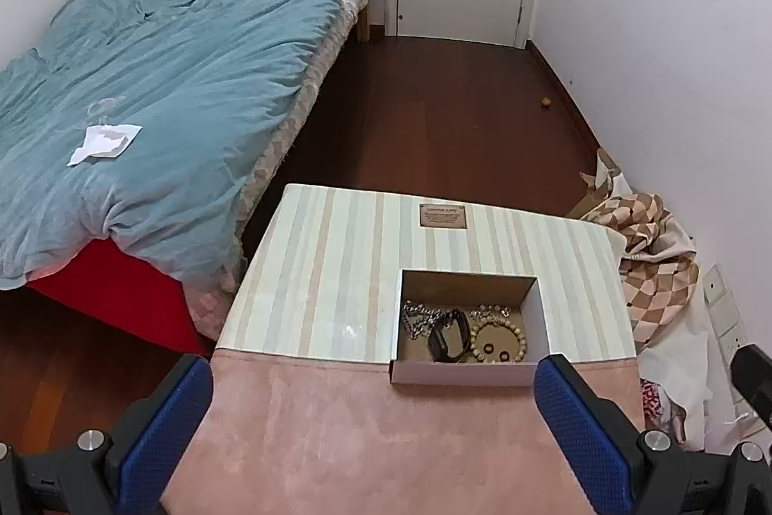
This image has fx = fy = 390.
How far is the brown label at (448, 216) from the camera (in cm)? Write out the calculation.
True size ≈ 7.6 cm
Edges: (419, 216), (465, 216)
Size in pixels = 465 - 419 = 46 px
Distance from the camera = focal length × true size / size in pixels = 390 × 7.6 / 46 = 64.4 cm
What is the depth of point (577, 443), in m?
0.079
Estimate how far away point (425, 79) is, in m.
1.880
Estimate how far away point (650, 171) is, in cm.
104.6
